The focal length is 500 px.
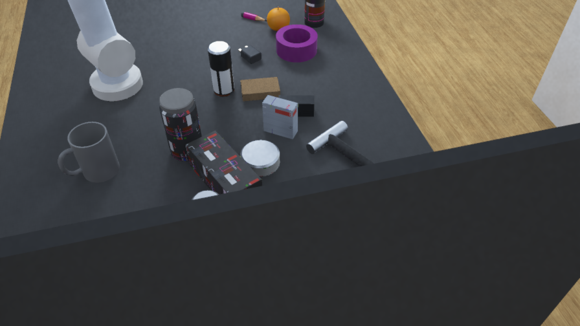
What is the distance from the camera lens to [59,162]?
3.276 ft

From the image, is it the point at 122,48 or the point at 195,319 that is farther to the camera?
the point at 122,48

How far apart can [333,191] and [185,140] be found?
2.185 ft

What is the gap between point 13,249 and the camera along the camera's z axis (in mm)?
397

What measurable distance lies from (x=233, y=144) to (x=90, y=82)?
41.7 cm

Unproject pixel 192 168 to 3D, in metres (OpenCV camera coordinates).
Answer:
(-0.213, 0.012, 1.084)

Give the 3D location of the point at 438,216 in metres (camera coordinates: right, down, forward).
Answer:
(0.155, 0.056, 0.518)

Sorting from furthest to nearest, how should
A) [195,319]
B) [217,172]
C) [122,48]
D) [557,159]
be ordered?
[122,48] → [217,172] → [195,319] → [557,159]

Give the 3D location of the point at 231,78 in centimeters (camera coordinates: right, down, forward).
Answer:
(-14.5, -20.9, 122.5)

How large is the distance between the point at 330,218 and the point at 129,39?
45.72 inches

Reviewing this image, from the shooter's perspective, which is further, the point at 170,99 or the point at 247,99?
the point at 247,99

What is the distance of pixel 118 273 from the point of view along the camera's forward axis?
44.6 cm

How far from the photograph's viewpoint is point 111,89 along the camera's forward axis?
4.004ft

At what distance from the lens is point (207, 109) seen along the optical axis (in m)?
1.221

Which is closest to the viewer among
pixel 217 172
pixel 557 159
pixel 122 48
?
pixel 557 159

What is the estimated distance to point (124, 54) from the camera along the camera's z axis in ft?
3.881

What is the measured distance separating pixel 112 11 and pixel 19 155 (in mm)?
626

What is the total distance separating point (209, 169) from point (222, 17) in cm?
69.7

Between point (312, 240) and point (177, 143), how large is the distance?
634 mm

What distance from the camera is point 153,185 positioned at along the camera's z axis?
3.458ft

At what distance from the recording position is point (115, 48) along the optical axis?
3.797ft

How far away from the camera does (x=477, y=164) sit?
469 millimetres

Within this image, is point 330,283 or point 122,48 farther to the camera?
point 122,48
